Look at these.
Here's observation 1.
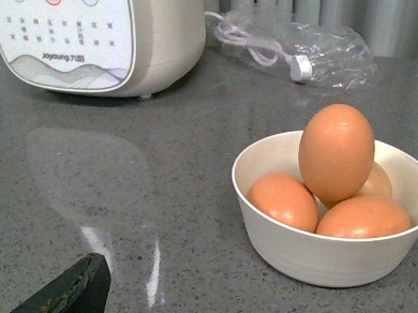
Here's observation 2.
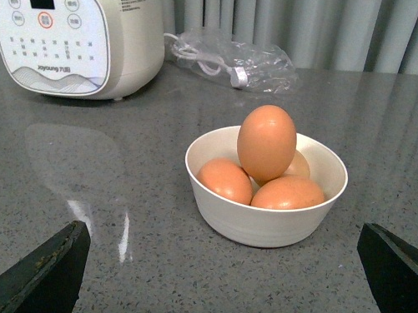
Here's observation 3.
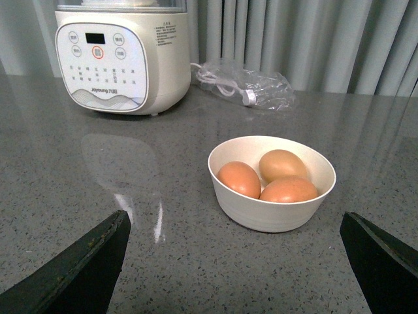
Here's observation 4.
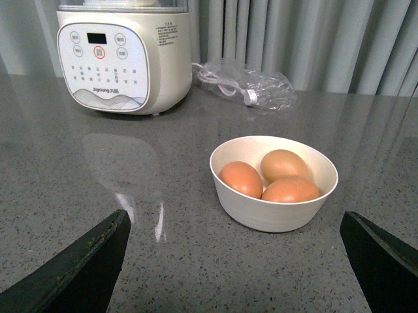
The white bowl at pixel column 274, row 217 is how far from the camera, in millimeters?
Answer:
212mm
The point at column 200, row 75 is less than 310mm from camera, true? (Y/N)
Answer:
N
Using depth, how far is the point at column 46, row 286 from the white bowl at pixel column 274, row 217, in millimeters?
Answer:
177mm
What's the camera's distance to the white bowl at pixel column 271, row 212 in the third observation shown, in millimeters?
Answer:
207mm
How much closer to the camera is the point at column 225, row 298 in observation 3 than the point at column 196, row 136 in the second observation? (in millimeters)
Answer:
207mm
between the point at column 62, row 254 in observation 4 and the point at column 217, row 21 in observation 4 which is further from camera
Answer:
the point at column 217, row 21 in observation 4
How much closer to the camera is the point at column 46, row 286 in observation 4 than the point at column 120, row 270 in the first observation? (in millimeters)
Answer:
188mm
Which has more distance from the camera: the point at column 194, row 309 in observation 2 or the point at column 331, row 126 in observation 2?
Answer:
the point at column 331, row 126 in observation 2
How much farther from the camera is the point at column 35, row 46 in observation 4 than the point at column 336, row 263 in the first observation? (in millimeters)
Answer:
481mm
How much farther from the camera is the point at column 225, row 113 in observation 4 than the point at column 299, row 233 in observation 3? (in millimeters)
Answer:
261mm
